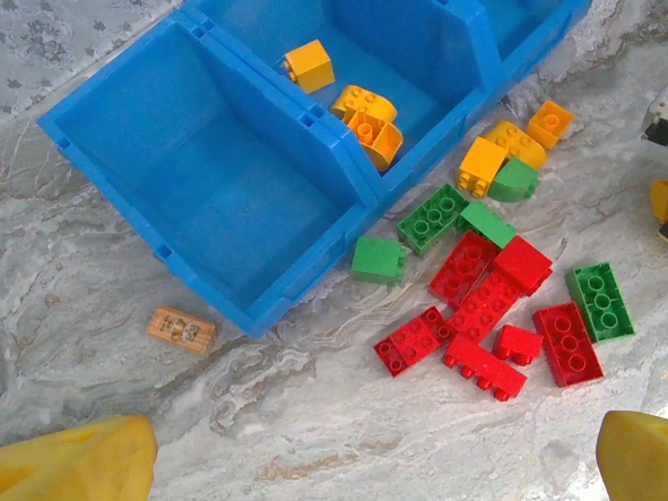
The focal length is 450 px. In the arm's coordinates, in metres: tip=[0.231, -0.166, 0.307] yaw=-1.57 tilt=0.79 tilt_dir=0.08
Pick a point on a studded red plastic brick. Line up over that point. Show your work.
Studded red plastic brick: at (476, 251)
Where the gripper would land: (404, 433)
Offset right in the image ≈ 0.068 m
Offset up in the image ≈ 0.151 m
Image right, in the arm's axes = (cos(yaw), sin(yaw)) = (cos(-1.57), sin(-1.57)) = (0.001, -1.000)
Image up, in the arm's axes = (-sin(yaw), cos(yaw)) = (1.000, 0.001)
Move = offset right × image right + offset up × image up = 0.068 × (0.001, -1.000) + 0.151 × (1.000, 0.001) = (0.151, -0.068) m
New position = tip + move = (0.231, -0.166) + (0.151, -0.068) = (0.382, -0.234) m
Length of the move = √(0.151² + (-0.068)²) = 0.166 m
Lined up before moving (within 0.02 m)? 0.166 ≥ 0.02, so no
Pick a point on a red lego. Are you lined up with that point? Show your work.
Red lego: at (573, 362)
Where the gripper would land: (404, 433)
Offset right in the image ≈ 0.140 m
Offset up in the image ≈ 0.055 m
Image right, in the arm's axes = (cos(yaw), sin(yaw)) = (cos(-1.57), sin(-1.57)) = (0.001, -1.000)
Image up, in the arm's axes = (-sin(yaw), cos(yaw)) = (1.000, 0.001)
Move = offset right × image right + offset up × image up = 0.140 × (0.001, -1.000) + 0.055 × (1.000, 0.001) = (0.055, -0.140) m
New position = tip + move = (0.231, -0.166) + (0.055, -0.140) = (0.286, -0.306) m
Length of the move = √(0.055² + (-0.140)²) = 0.150 m
Lined up (within 0.02 m)? 0.150 ≥ 0.02, so no
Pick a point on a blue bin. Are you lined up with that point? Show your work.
Blue bin: at (250, 189)
Where the gripper would land: (404, 433)
Offset right in the image ≈ -0.147 m
Offset up in the image ≈ 0.231 m
Image right, in the arm's axes = (cos(yaw), sin(yaw)) = (cos(-1.57), sin(-1.57)) = (0.001, -1.000)
Image up, in the arm's axes = (-sin(yaw), cos(yaw)) = (1.000, 0.001)
Move = offset right × image right + offset up × image up = -0.147 × (0.001, -1.000) + 0.231 × (1.000, 0.001) = (0.231, 0.147) m
New position = tip + move = (0.231, -0.166) + (0.231, 0.147) = (0.462, -0.019) m
Length of the move = √(0.231² + 0.147²) = 0.274 m
Lined up (within 0.02 m)? 0.274 ≥ 0.02, so no
